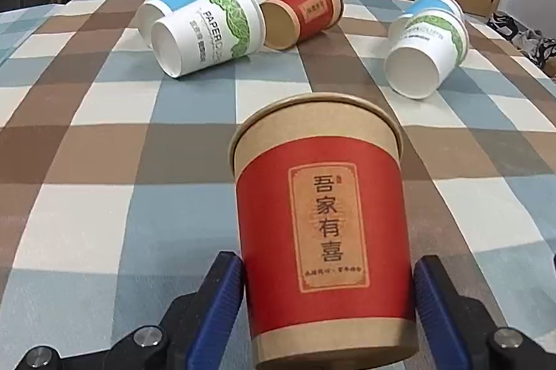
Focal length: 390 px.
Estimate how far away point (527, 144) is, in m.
0.330
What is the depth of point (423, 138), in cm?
30.5
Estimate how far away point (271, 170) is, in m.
0.124
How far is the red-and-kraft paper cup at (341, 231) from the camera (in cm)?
12.6
